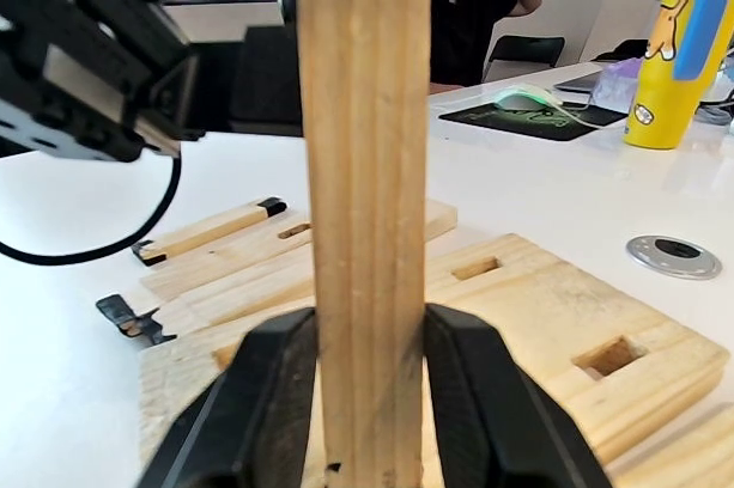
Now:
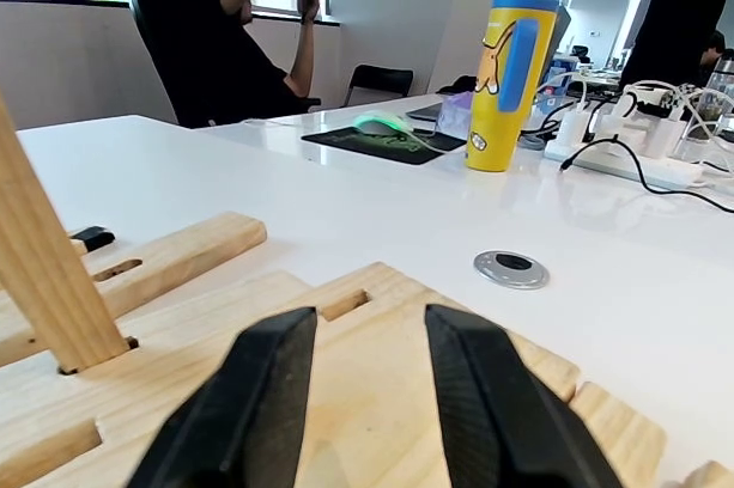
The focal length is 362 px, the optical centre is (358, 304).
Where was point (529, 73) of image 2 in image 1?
[717, 35]
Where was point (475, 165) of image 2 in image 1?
[637, 142]
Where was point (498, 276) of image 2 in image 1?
[656, 263]
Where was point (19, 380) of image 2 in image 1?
[237, 303]
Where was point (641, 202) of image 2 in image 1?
out of view
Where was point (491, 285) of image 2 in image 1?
[645, 270]
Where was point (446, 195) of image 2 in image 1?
[597, 174]
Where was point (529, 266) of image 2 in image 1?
[697, 254]
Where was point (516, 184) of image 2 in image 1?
[688, 164]
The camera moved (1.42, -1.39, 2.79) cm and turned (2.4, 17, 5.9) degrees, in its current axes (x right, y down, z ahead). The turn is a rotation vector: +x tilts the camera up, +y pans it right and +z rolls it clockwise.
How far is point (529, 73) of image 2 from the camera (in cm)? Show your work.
Match in image 1: (717, 35)
Lens distortion: too large to triangulate
Depth ≈ 46.5 cm
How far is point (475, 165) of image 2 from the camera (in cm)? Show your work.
Match in image 1: (637, 142)
Lens distortion: small
Without the rotation = (637, 142) rotated by (-2.4, -17, -5.9) degrees = (478, 164)
Parallax in x = 478 - 475 = 3 px, too small to triangulate
Depth ≈ 55.3 cm
